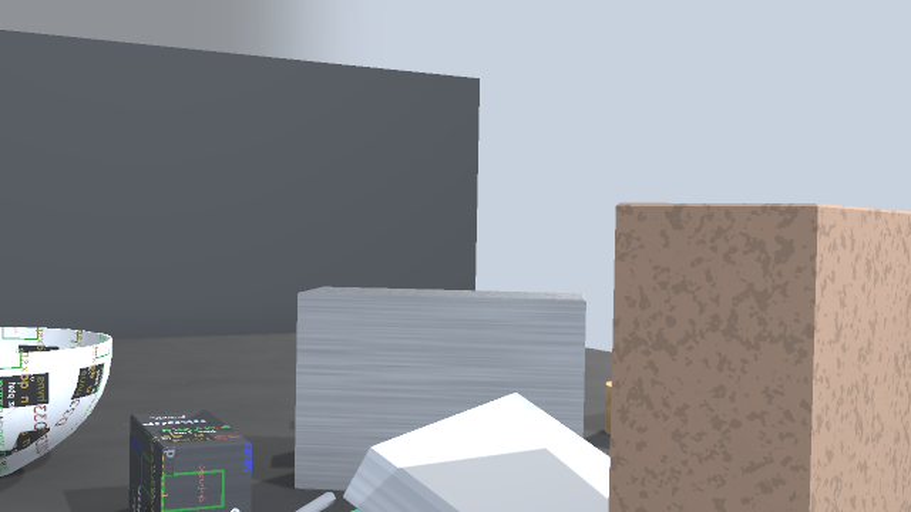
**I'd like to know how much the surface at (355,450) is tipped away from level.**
around 90 degrees

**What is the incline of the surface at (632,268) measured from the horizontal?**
around 90 degrees

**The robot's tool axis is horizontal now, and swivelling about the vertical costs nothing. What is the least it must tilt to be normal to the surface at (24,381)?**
around 8 degrees

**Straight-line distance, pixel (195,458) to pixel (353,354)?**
around 12.6 cm

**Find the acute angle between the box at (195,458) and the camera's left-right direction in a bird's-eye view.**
around 65 degrees

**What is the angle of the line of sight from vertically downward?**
around 89 degrees

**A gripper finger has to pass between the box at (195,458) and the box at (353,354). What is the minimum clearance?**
around 4.7 cm

